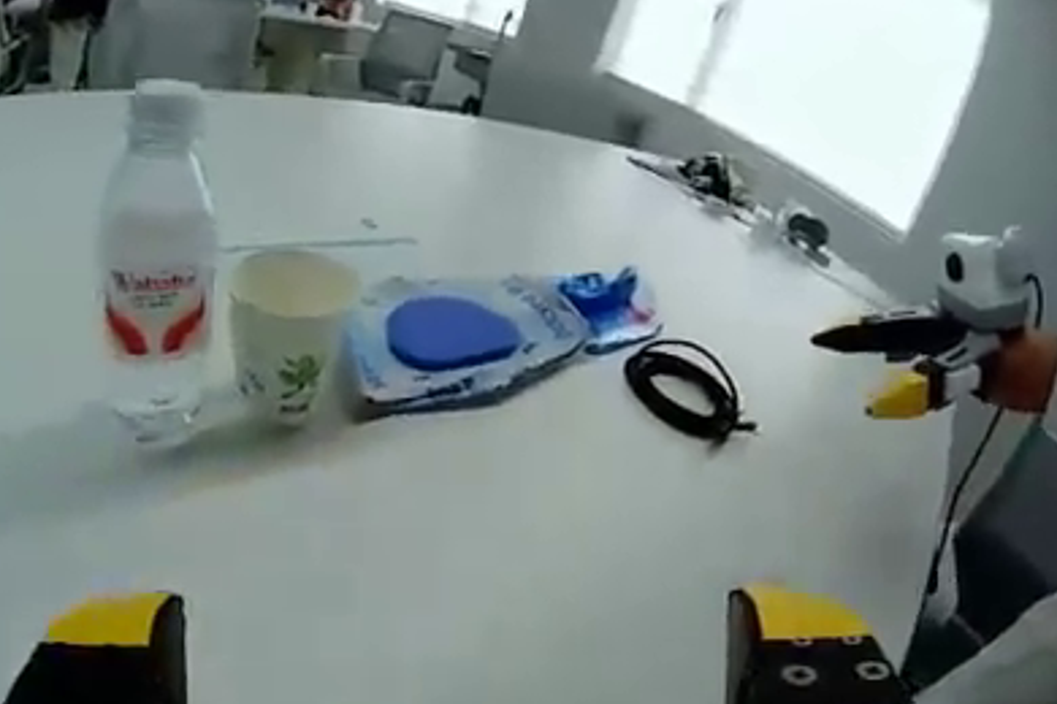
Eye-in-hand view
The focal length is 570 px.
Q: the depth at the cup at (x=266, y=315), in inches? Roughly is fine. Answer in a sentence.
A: The cup at (x=266, y=315) has a depth from the camera of 10 in.
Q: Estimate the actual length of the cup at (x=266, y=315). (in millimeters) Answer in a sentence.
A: The longest visible dimension of the cup at (x=266, y=315) is 92 mm.
